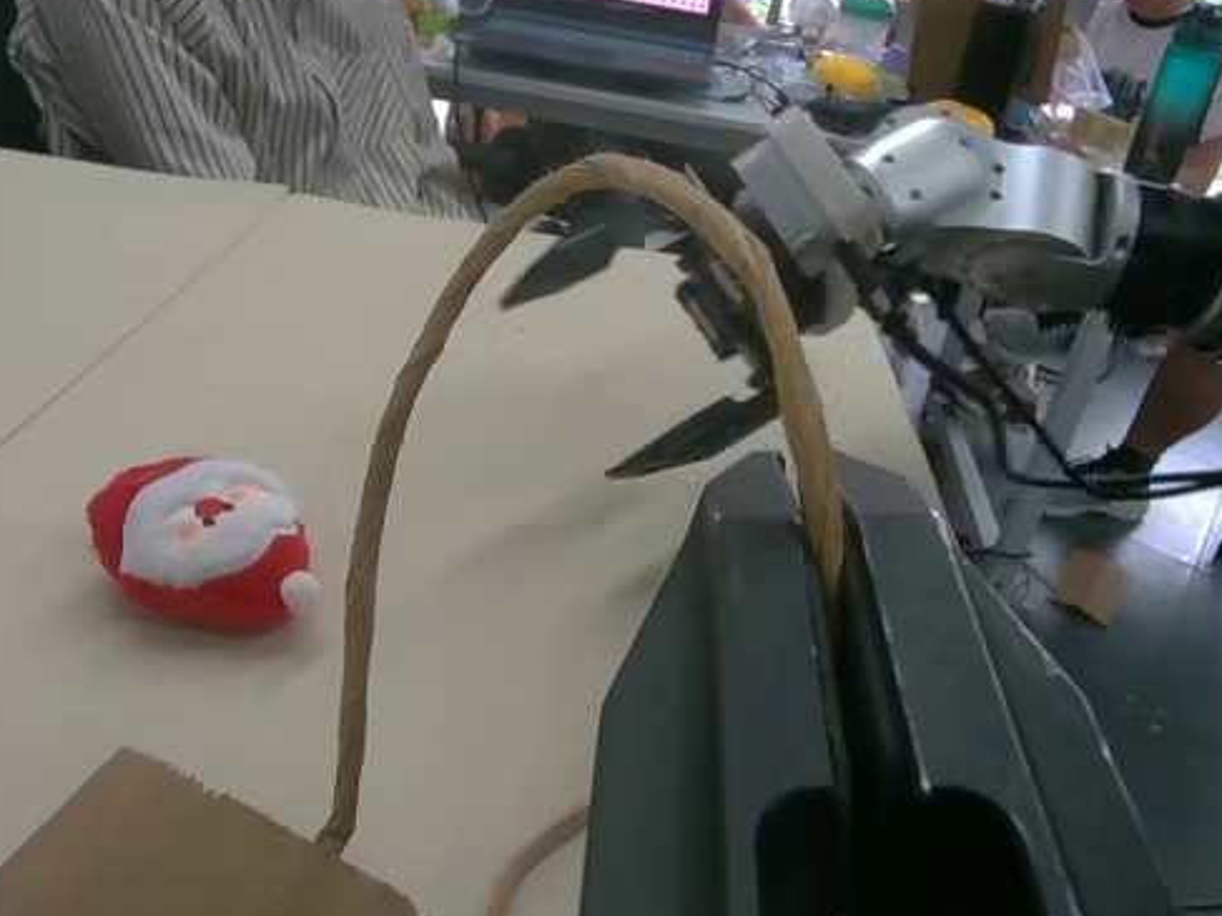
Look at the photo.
Input: Would the Santa plush make it through a 100 millimeters-wide passage?
a. Yes b. No
Output: a. Yes
Input: Which is closer to where the photo was taken from, the tan loop handle or the Santa plush?
a. the tan loop handle b. the Santa plush
Output: a. the tan loop handle
Input: Determine the distance from the Santa plush at (196,535) to the tan loop handle at (603,171).
a. 166 millimeters b. 298 millimeters
Output: b. 298 millimeters
